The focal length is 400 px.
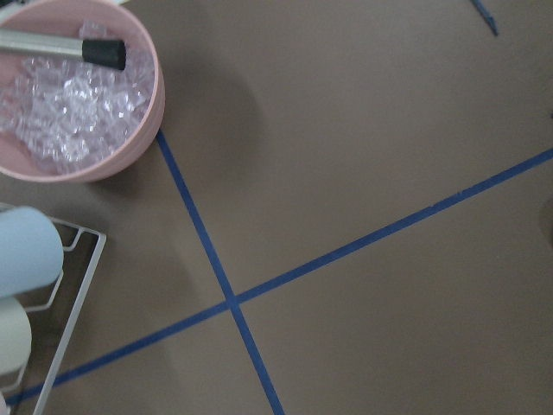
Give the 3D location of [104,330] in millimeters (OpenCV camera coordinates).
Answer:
(-180, 127, 422)

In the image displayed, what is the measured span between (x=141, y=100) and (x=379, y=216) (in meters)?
0.27

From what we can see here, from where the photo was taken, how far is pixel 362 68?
0.44 metres

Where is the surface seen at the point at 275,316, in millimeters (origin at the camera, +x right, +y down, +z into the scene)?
(-2, 111, 418)

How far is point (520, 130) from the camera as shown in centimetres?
42.8

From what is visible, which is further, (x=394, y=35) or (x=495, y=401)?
(x=394, y=35)

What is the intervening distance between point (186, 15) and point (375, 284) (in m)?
0.36

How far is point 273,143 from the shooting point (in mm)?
436

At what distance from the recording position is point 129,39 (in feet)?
1.27

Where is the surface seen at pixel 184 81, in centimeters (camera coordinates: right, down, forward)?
(-10.3, -14.2, 44.6)

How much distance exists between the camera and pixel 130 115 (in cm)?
40.0

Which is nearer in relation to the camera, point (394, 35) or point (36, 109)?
point (36, 109)

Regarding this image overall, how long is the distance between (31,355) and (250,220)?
0.27 m

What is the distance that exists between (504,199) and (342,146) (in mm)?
177

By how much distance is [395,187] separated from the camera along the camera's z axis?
0.43 m

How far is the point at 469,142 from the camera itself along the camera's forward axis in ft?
1.41

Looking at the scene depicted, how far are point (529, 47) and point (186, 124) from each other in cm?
38.4

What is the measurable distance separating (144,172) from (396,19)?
0.32 m

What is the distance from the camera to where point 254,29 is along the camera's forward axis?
45.0cm

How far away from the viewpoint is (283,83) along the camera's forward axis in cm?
44.2

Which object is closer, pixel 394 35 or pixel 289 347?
pixel 289 347
